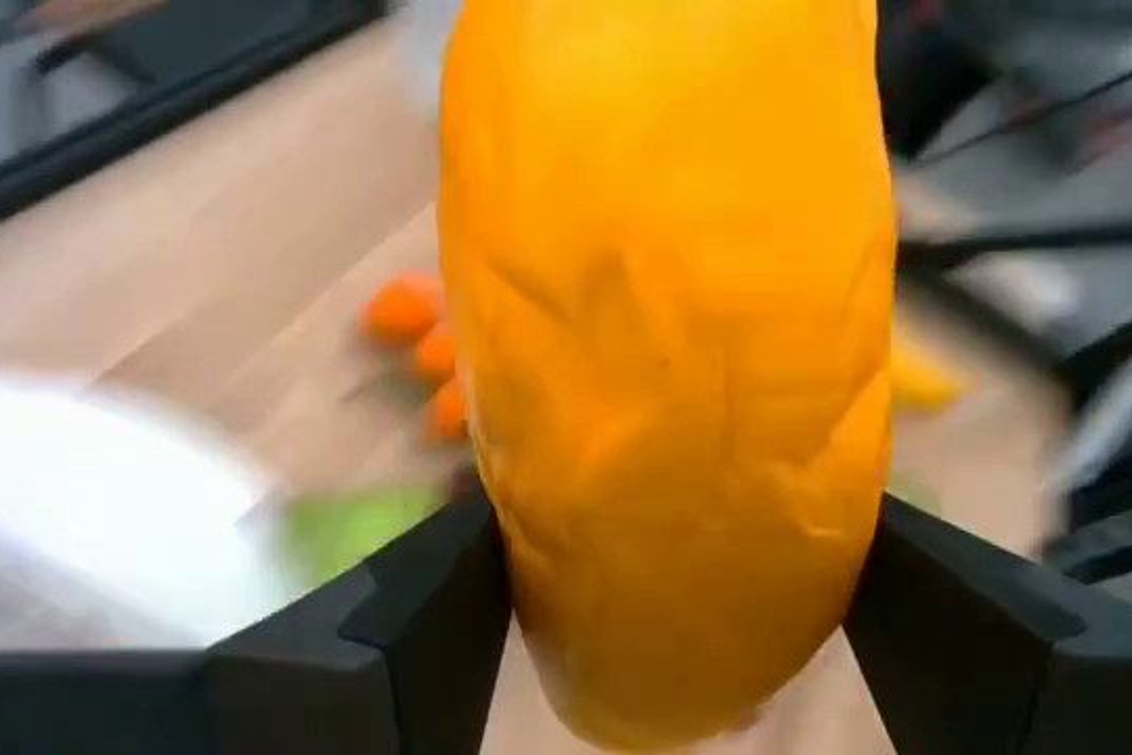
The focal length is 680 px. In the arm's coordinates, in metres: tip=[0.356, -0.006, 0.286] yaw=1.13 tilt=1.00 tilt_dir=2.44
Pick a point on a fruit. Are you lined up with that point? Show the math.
Fruit: at (669, 208)
Spot straight below the gripper: (673, 501)
Offset right in the picture ~ -0.024 m
Offset up in the picture ~ 0.005 m
Picture right, in the arm's axes = (cos(yaw), sin(yaw)) = (cos(1.13), sin(1.13)) = (0.427, 0.904)
Picture up, in the arm's axes = (-sin(yaw), cos(yaw)) = (-0.904, 0.427)
Move = offset right * picture right + offset up * picture up = -0.024 * (0.427, 0.904) + 0.005 * (-0.904, 0.427) = (-0.015, -0.020) m
New position = tip + move = (0.356, -0.006) + (-0.015, -0.020) = (0.341, -0.026) m
Length of the move = sqrt((-0.015)**2 + (-0.020)**2) = 0.025 m
Lined up (within 0.02 m)? 0.025 >= 0.02, so no
